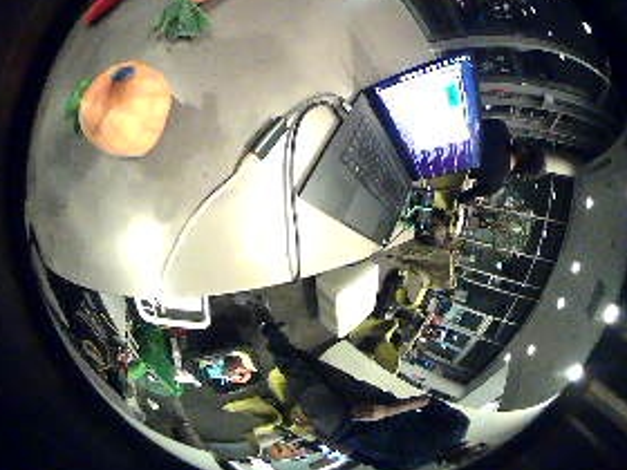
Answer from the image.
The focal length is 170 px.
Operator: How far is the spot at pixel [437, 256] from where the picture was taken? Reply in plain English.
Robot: In camera coordinates, the spot at pixel [437, 256] has a depth of 102.2cm.
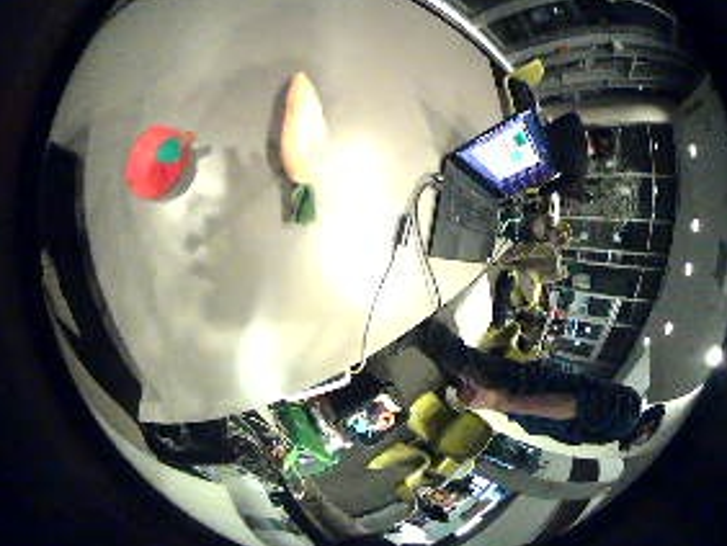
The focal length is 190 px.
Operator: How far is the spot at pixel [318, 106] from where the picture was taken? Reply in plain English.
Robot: In camera coordinates, the spot at pixel [318, 106] has a depth of 18.8cm.
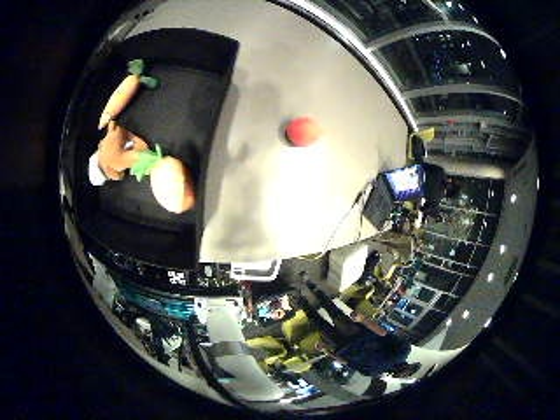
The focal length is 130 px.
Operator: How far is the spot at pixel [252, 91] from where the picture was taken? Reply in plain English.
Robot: In camera coordinates, the spot at pixel [252, 91] has a depth of 30.2cm.
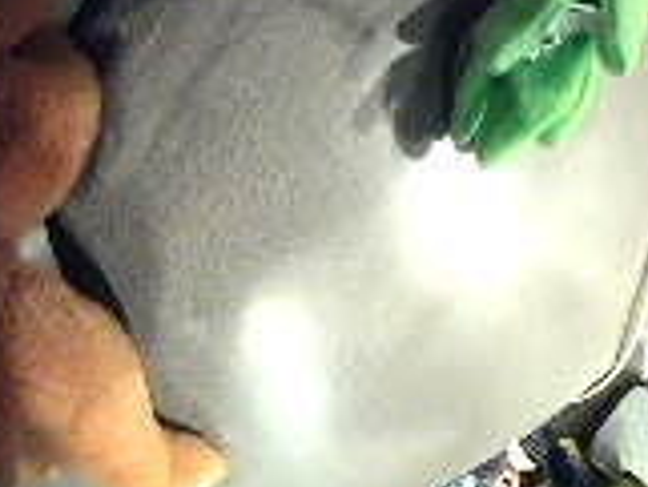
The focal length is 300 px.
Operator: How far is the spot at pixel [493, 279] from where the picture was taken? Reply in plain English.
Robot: In camera coordinates, the spot at pixel [493, 279] has a depth of 9.7cm.
